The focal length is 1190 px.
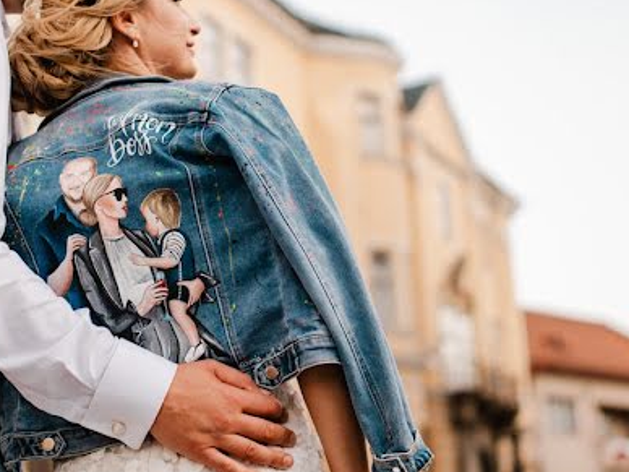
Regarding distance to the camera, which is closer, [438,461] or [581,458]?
[438,461]

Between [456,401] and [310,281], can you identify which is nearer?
[310,281]

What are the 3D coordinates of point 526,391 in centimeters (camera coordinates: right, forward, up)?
(730, 4191, -538)

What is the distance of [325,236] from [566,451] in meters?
44.1

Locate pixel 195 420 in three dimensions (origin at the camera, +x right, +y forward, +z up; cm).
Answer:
(-17, 173, -27)

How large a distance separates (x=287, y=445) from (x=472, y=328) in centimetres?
3396

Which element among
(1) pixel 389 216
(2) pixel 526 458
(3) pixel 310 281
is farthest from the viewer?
(2) pixel 526 458

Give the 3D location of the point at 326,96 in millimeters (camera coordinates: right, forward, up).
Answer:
(309, 30887, 3632)

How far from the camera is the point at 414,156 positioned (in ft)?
107

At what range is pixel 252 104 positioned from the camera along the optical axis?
191 cm

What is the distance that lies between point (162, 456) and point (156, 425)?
6 cm

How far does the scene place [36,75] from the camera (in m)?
2.07

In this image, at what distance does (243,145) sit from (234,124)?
41 mm

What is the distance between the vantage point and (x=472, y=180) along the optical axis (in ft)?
125

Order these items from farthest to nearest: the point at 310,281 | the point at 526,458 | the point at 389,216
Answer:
the point at 526,458 > the point at 389,216 > the point at 310,281

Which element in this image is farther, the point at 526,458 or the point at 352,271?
the point at 526,458

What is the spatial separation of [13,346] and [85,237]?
23 centimetres

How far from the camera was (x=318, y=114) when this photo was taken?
30.5m

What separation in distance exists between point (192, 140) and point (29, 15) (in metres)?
0.45

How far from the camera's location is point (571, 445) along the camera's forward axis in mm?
44685

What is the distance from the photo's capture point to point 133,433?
1.75 m

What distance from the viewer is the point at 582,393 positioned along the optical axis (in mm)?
46429

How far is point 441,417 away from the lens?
32102 millimetres
